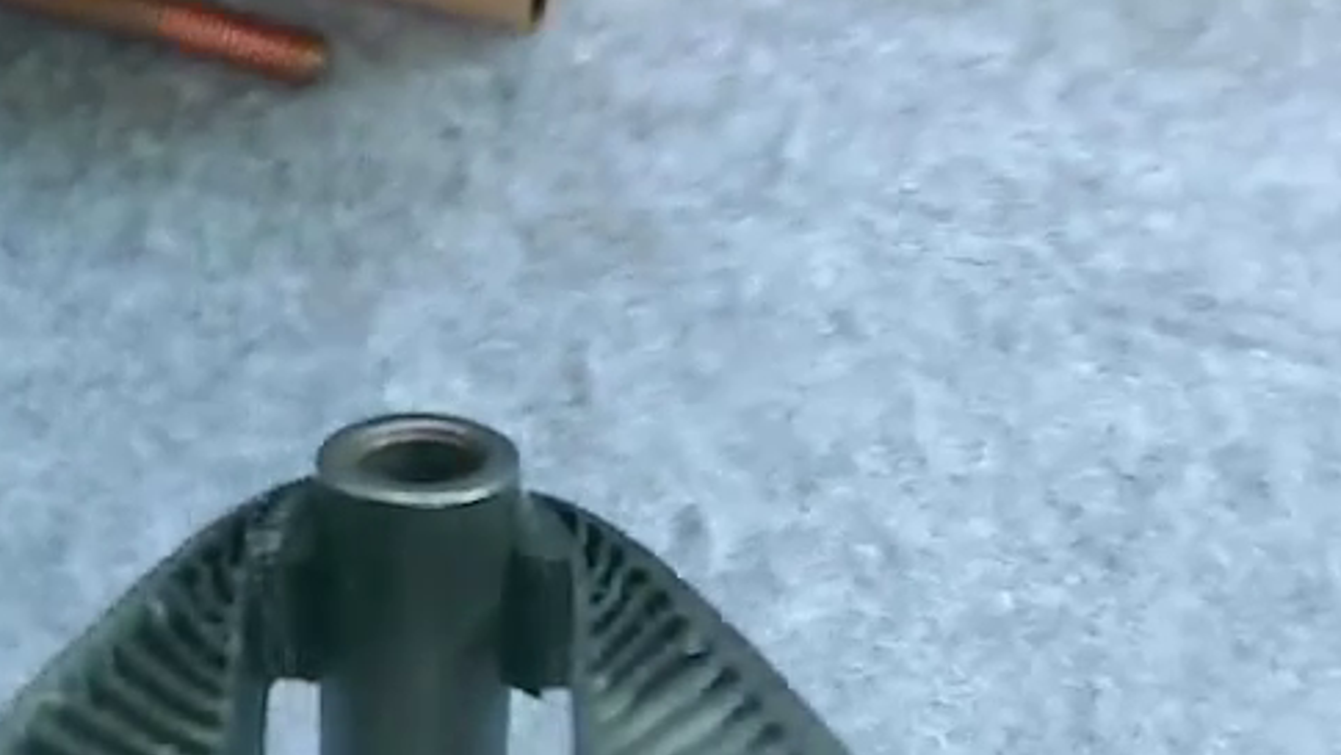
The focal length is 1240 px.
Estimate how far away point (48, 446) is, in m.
0.196
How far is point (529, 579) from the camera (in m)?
0.113
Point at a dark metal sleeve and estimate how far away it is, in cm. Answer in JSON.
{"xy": [413, 662], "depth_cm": 11.3}
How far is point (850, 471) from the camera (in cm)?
19.7
